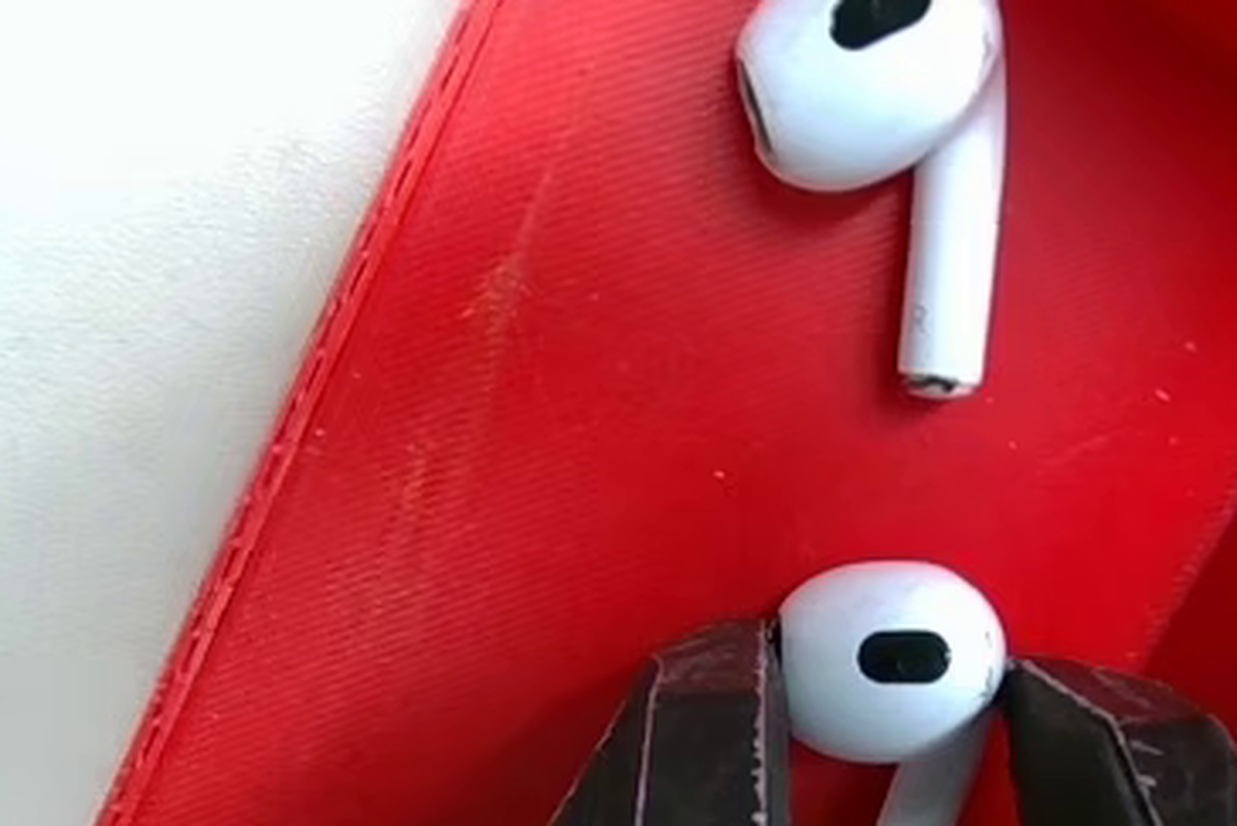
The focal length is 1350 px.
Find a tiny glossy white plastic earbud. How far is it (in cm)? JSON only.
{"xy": [868, 59], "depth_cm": 8.3}
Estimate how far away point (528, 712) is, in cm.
10.0
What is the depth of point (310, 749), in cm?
9.7
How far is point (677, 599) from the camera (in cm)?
10.1
